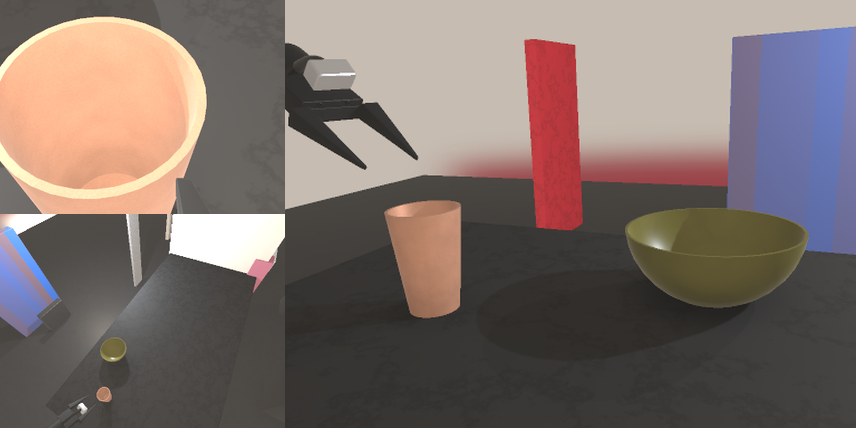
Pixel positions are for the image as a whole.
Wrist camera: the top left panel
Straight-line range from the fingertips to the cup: 14.0 cm.
